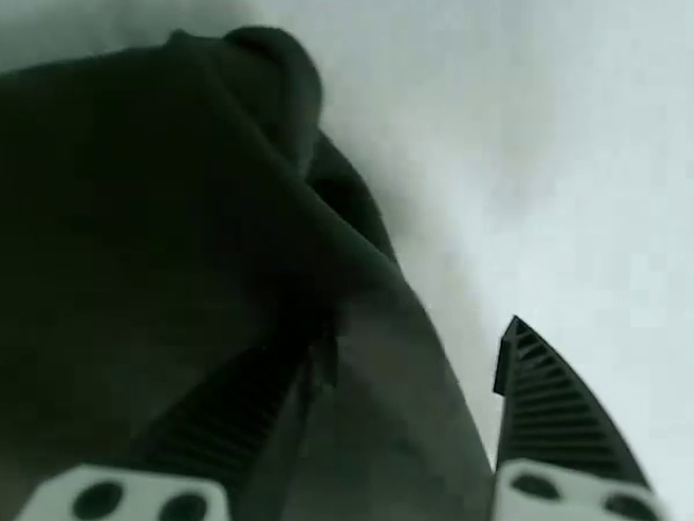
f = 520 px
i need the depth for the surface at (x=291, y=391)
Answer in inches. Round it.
4 in.

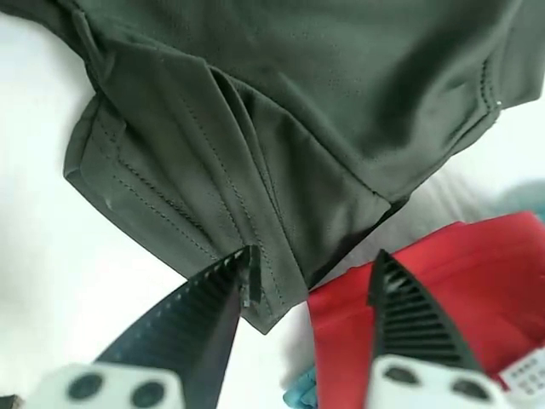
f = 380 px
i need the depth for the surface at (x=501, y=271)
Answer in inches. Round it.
6 in.

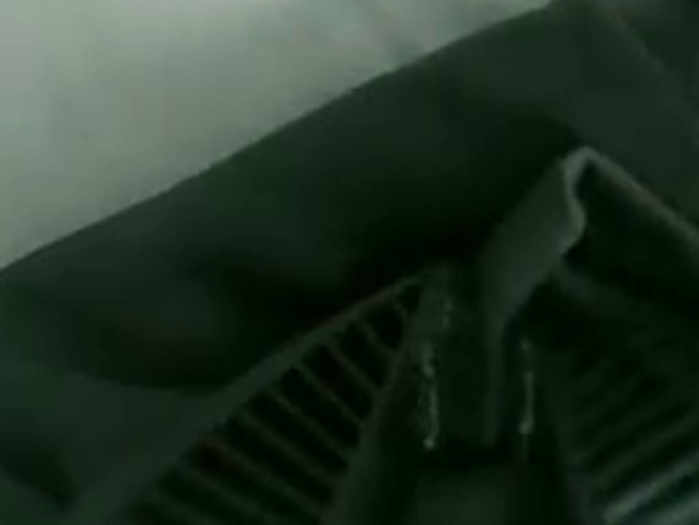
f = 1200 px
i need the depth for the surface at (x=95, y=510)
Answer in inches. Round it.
4 in.

